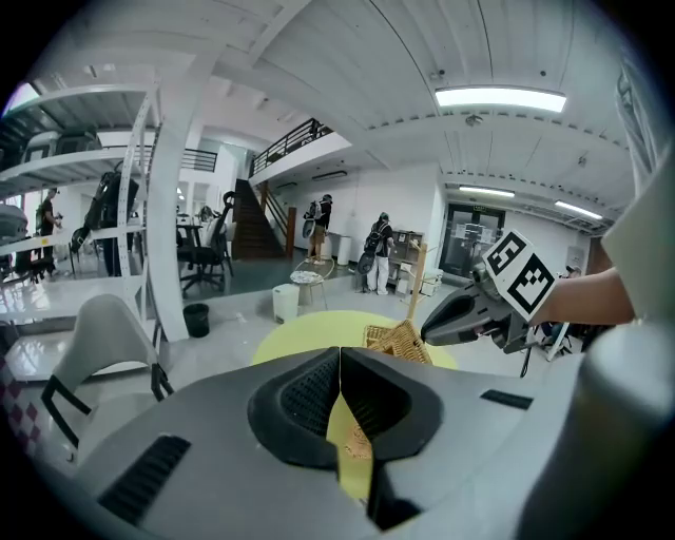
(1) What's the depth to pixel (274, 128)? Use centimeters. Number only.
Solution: 474.9
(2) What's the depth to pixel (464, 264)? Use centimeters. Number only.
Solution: 439.9
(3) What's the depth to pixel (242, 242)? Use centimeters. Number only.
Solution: 356.9
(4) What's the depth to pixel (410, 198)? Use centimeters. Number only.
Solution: 298.9
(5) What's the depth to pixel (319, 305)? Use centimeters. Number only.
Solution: 228.3
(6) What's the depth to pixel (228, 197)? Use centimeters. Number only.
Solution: 153.0
